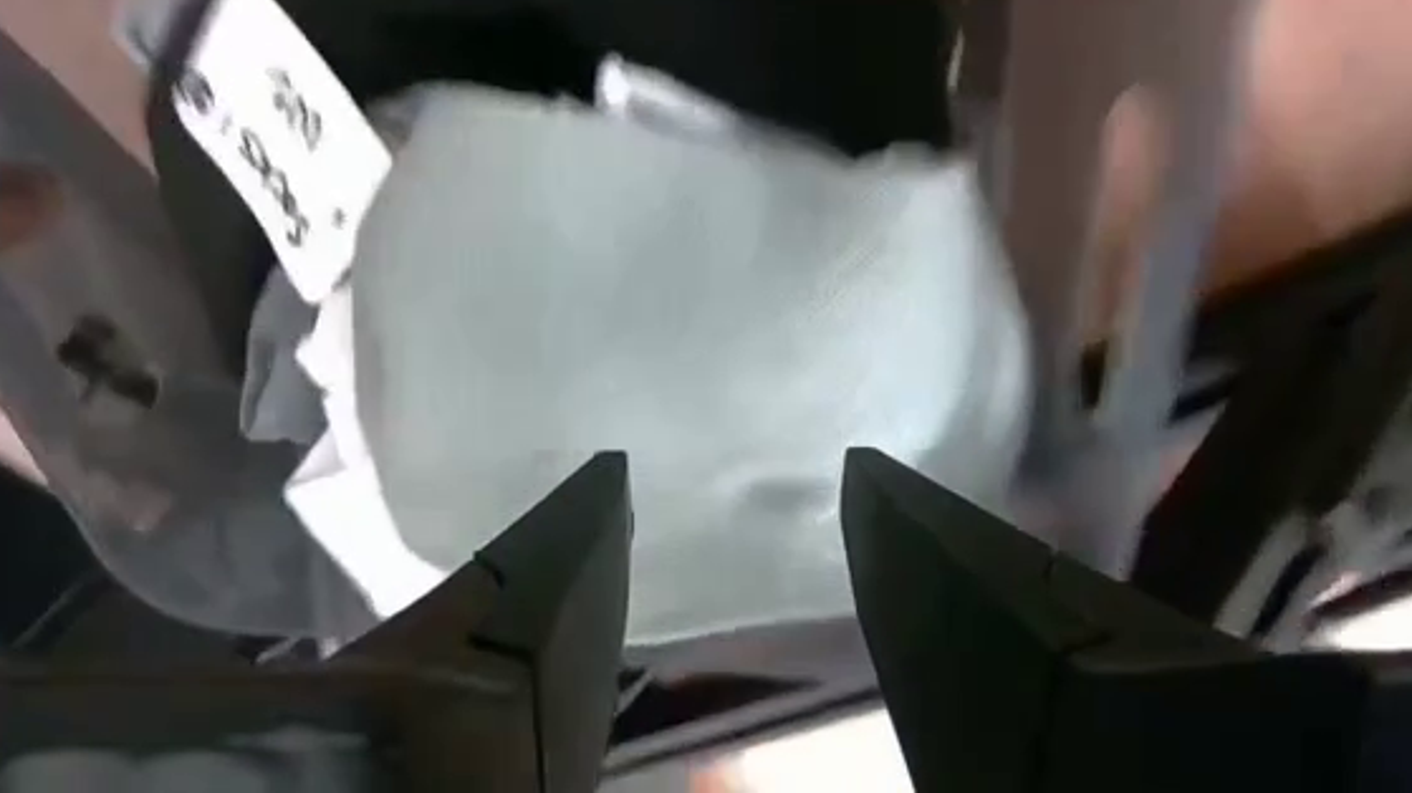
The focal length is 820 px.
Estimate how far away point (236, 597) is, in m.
0.185
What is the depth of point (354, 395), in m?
0.149
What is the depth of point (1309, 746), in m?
0.038
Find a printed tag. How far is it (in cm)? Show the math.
Position in the image: (276, 125)
Endpoints: (206, 22), (356, 239)
Size in the image = √((356 − 206)² + (239 − 22)²) = 264 px
Physical size ≈ 4.3 cm
Depth = focal length × physical size / size in the image = 820 × 4.3 / 264 = 13.4 cm
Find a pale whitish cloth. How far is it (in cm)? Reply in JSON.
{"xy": [680, 263], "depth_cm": 12.7}
